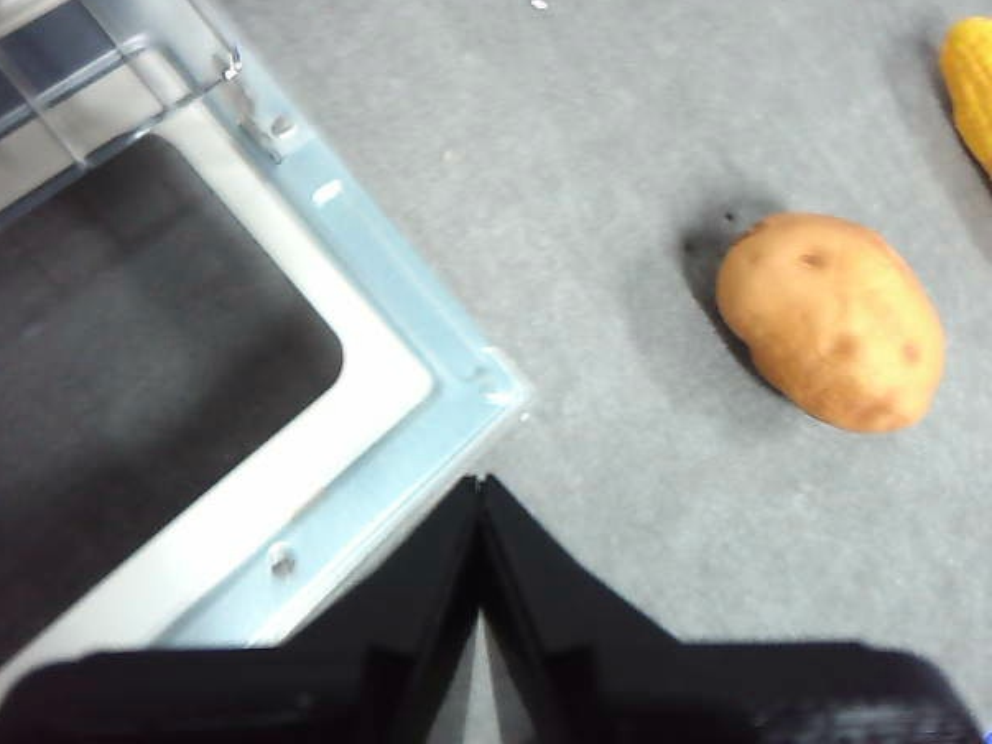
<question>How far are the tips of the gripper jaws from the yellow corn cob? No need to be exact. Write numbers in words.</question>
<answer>Three hundred fifty-three millimetres.</answer>
